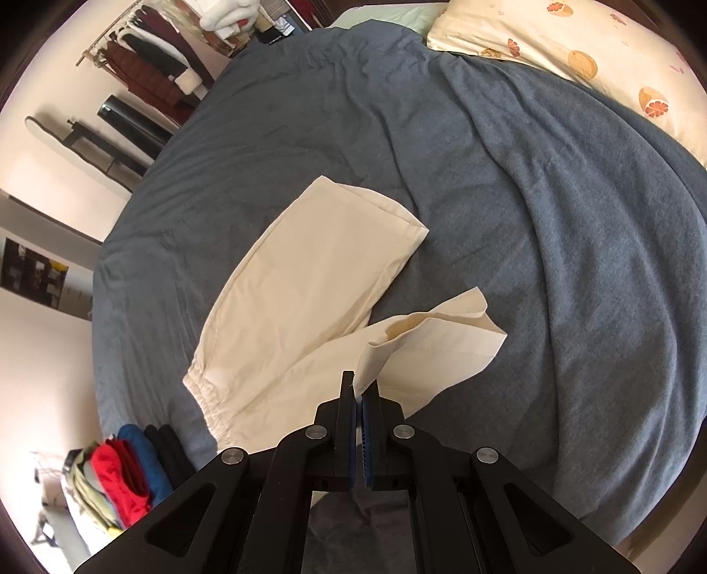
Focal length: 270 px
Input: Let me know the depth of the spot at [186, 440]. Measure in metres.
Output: ~0.381 m
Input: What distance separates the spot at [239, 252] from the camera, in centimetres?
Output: ~42.5 cm
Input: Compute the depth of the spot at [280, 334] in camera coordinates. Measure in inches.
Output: ~13.4 in
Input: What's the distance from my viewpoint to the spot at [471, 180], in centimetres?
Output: ~29.4 cm
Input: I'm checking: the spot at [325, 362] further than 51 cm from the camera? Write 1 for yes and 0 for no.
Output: 0
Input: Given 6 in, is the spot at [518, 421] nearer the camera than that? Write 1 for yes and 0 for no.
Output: 0
